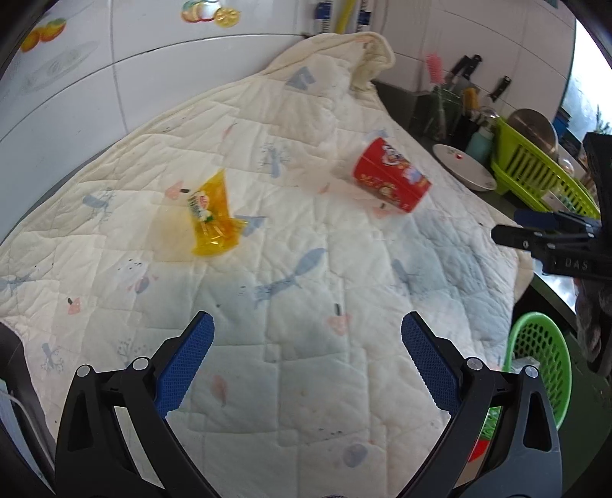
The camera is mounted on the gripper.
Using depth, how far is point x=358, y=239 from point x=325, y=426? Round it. around 0.21 metres
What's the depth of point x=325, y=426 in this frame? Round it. around 0.15 metres
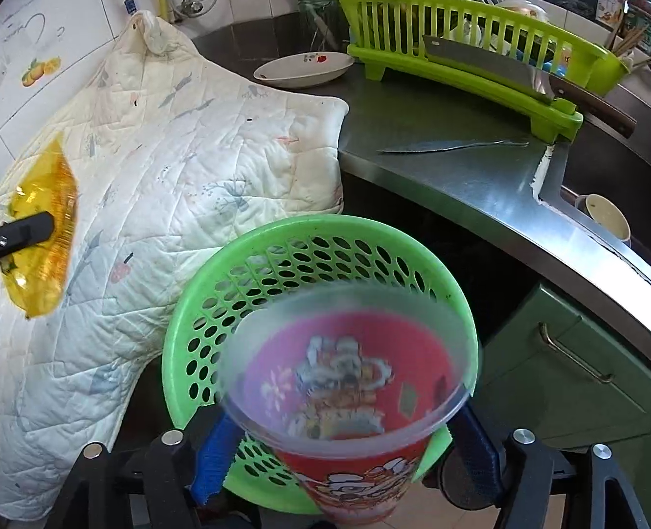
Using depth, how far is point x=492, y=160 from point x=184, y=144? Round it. around 0.40 metres
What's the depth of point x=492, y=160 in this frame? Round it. around 0.30 metres
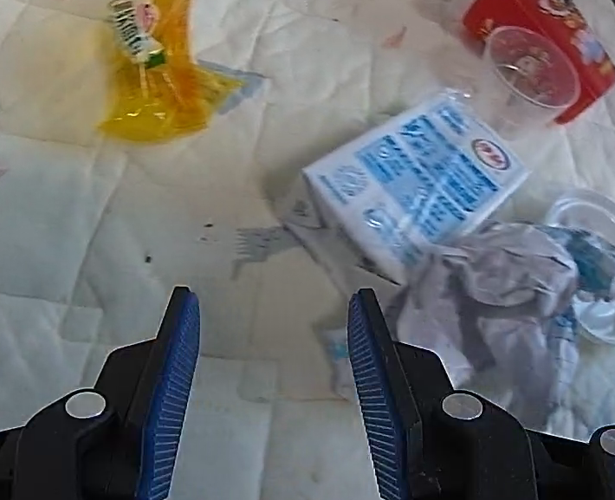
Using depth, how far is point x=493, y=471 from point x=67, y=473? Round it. around 0.06 metres
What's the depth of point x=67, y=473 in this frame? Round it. around 0.06 metres
